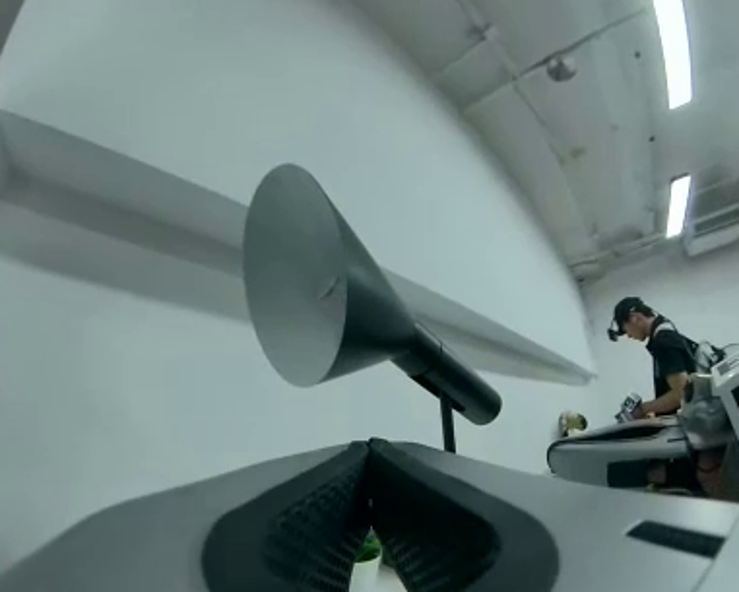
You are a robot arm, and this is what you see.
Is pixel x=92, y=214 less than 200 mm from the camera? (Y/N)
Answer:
N
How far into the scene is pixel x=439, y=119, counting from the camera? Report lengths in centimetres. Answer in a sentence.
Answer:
Relative to the camera, pixel x=439, y=119 sits at a depth of 134.2 cm.
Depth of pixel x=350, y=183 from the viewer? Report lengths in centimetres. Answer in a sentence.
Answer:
From the lens, pixel x=350, y=183 is about 66.5 cm away.
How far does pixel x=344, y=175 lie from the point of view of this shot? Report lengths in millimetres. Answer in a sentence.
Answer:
Pixel x=344, y=175 is at a depth of 660 mm.
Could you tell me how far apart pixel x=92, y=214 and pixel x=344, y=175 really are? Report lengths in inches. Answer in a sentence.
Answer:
Measured in 3D, the distance from pixel x=92, y=214 to pixel x=344, y=175 is 20.9 in.
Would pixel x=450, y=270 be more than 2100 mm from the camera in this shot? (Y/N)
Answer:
N
